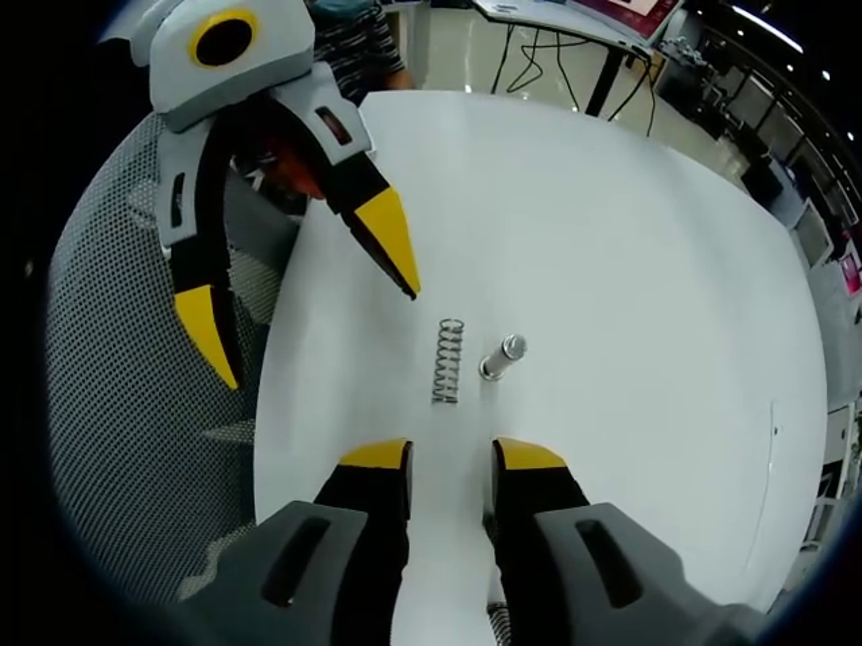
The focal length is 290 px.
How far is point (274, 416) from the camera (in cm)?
16.6
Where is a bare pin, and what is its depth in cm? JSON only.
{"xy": [501, 358], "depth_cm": 13.3}
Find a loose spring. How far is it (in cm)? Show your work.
Pixel: (447, 361)
Edge pixels: (444, 402), (451, 318)
Size in pixels = √((451 − 444)² + (402 − 318)²) = 84 px
Physical size ≈ 5.6 cm
Distance from the camera = focal length × physical size ÷ size in pixels = 290 × 5.6 ÷ 84 = 19.3 cm
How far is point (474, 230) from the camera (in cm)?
22.0
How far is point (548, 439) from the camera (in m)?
0.165
